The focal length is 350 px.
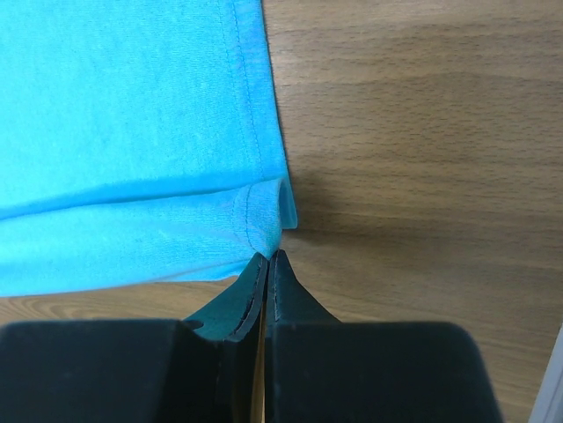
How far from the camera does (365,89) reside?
0.455 feet

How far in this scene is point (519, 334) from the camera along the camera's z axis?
154mm

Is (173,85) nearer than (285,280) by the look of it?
No

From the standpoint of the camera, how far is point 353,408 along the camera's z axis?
0.029 metres

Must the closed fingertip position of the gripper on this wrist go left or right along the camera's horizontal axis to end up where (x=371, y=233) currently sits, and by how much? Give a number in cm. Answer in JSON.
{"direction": "right", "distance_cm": 4.6}

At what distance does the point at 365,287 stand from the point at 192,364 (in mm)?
143

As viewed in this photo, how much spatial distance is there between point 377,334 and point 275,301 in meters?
0.059

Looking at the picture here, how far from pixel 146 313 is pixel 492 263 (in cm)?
20.3

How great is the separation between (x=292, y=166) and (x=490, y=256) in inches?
3.68

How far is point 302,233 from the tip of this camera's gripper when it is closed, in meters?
0.028

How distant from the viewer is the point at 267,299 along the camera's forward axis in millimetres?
93

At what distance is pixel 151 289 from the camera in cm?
22.0

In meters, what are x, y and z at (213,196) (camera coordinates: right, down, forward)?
(-0.035, -0.008, 0.173)

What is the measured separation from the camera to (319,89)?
0.474 feet

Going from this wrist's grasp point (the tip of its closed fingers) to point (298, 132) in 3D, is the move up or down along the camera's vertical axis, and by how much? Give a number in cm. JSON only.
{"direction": "up", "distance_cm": 5.5}

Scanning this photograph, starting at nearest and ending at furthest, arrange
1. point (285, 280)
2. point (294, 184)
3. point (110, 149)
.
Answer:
point (285, 280) < point (294, 184) < point (110, 149)

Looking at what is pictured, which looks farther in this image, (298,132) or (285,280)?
(298,132)

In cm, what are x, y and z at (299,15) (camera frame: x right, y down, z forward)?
(0.6, -7.8, 13.6)

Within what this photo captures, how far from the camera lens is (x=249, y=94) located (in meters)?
0.154

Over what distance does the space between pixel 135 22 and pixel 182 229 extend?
0.324 feet

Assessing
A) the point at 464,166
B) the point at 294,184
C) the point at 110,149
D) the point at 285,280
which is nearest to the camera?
the point at 285,280

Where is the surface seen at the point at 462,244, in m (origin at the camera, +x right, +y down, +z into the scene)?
(0.077, 0.013, 0.148)

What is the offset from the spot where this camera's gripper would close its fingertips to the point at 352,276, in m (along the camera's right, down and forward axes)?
(0.039, 0.011, 0.021)

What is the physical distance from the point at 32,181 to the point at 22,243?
43 mm

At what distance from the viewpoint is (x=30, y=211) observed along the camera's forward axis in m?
0.227

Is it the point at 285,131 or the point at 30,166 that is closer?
the point at 285,131

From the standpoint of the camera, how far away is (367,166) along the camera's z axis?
0.489 ft
